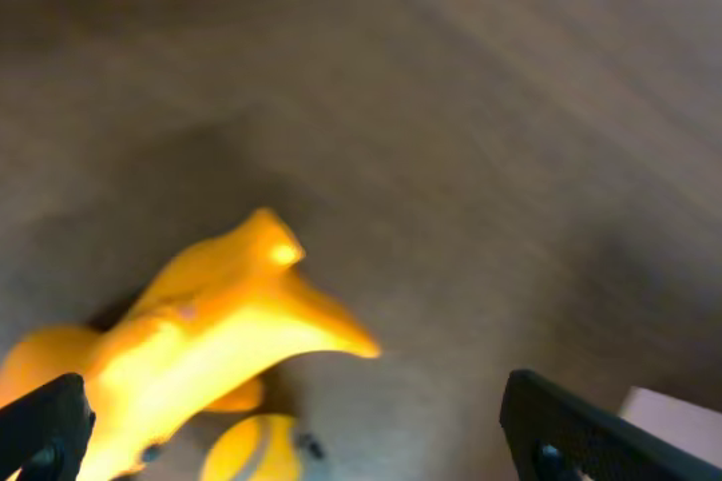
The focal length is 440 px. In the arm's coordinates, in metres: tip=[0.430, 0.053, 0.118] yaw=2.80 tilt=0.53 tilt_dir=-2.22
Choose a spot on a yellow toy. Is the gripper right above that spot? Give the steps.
Yellow toy: at (229, 314)
Where the gripper would land: (263, 339)
Error right in the image ≈ -0.014 m
Error up in the image ≈ 0.010 m
Image right, in the arm's axes = (cos(yaw), sin(yaw)) = (cos(2.80), sin(2.80)) = (-0.942, 0.335)
Image up, in the arm's axes = (-sin(yaw), cos(yaw)) = (-0.335, -0.942)
Move = error right × image right + error up × image up = -0.014 × (-0.942, 0.335) + 0.010 × (-0.335, -0.942) = (0.010, -0.014) m
New position = tip + move = (0.430, 0.053) + (0.010, -0.014) = (0.440, 0.039) m
Distance to move = √(0.010² + (-0.014)²) = 0.017 m
Lined up (within 0.02 m)? 0.017 < 0.02, so yes
